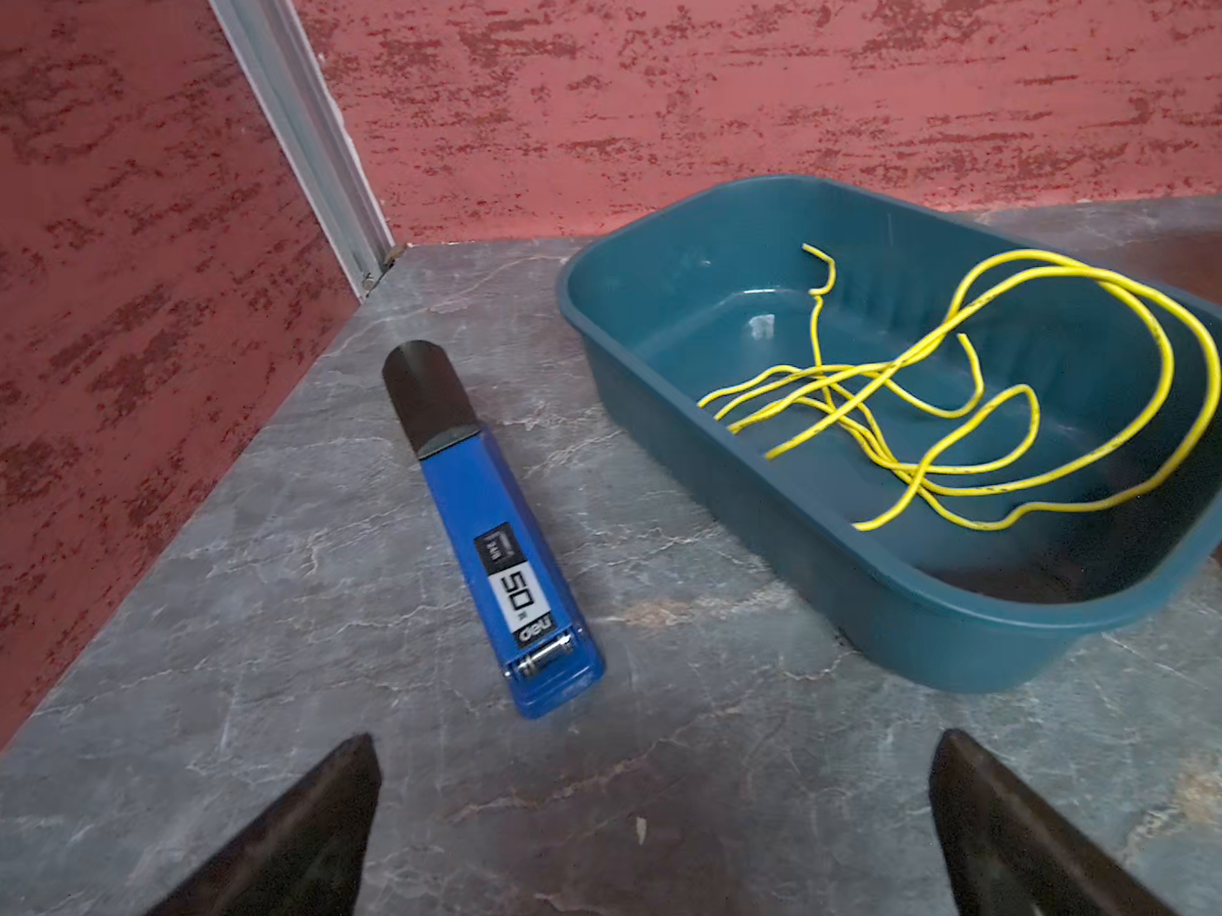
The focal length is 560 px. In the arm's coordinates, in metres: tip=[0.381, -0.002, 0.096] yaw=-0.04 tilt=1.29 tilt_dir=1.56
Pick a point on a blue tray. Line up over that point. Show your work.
Blue tray: pixel (684, 296)
Spot straight below the gripper: (680, 892)
Offset right in the image ≈ 0.015 m
Offset up in the image ≈ 0.249 m
Image right, in the arm's axes = (cos(yaw), sin(yaw)) = (cos(-0.04), sin(-0.04)) = (0.999, -0.040)
Image up, in the arm's axes = (-sin(yaw), cos(yaw)) = (0.040, 0.999)
Move = offset right * image right + offset up * image up = 0.015 * (0.999, -0.040) + 0.249 * (0.040, 0.999) = (0.025, 0.248) m
New position = tip + move = (0.381, -0.002) + (0.025, 0.248) = (0.406, 0.246) m
Distance to move = sqrt(0.025^2 + 0.248^2) = 0.249 m
Already lined up (within 0.02 m)? 0.249 >= 0.02, so no
